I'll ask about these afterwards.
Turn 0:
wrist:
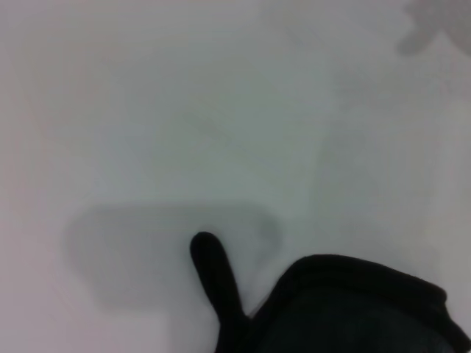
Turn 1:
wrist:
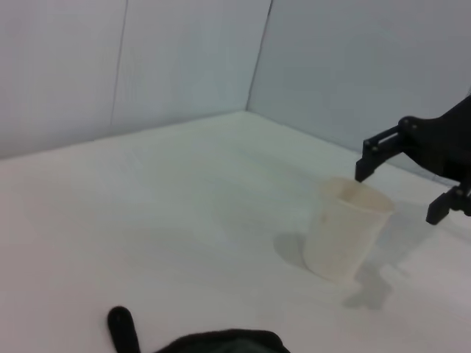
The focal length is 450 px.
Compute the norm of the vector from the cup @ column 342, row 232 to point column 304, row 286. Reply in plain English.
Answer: A string stretched from the cup @ column 342, row 232 to point column 304, row 286 would measure 60 millimeters.
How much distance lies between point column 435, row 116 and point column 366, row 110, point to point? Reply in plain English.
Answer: Between point column 435, row 116 and point column 366, row 110, the distance is 116 millimeters.
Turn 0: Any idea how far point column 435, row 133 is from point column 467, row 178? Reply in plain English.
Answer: The real-world distance between point column 435, row 133 and point column 467, row 178 is approximately 29 millimeters.
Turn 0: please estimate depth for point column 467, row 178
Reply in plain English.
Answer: By my estimate, point column 467, row 178 is 239 millimeters from the camera.
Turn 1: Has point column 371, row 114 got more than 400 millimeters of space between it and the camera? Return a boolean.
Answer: True
